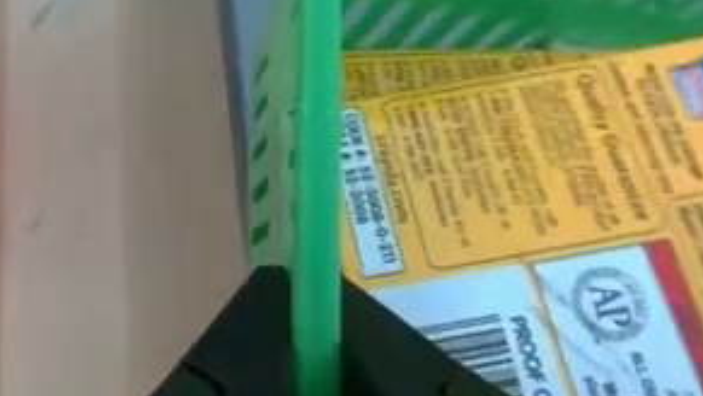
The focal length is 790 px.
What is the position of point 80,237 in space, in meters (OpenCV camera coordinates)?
(-0.106, 0.016, 0.294)

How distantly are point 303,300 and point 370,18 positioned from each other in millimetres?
82

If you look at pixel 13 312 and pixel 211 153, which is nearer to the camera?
pixel 13 312

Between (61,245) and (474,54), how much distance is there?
0.624ft

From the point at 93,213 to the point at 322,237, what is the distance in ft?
0.758

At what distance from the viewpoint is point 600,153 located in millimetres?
160

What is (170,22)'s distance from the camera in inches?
13.27

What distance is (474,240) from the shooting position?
0.483ft

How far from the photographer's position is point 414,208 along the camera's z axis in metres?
0.147

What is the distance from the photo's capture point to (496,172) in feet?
0.506

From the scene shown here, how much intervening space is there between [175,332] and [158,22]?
13.6cm

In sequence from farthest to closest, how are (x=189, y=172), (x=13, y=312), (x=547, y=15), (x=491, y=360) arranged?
(x=189, y=172) → (x=13, y=312) → (x=547, y=15) → (x=491, y=360)

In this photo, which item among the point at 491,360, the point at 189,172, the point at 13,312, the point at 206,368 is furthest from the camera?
the point at 189,172

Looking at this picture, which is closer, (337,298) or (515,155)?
(337,298)

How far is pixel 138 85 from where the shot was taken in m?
0.322

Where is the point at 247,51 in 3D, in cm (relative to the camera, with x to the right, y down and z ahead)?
(-2.6, -3.6, 18.9)

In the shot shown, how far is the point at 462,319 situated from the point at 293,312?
5.8cm

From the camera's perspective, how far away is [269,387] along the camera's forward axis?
70 millimetres

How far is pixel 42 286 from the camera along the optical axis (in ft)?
0.928

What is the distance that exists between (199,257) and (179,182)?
0.032m

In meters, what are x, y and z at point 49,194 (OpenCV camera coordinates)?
(-0.119, -0.001, 0.295)

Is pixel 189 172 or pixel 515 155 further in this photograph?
pixel 189 172

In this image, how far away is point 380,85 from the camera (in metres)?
0.157
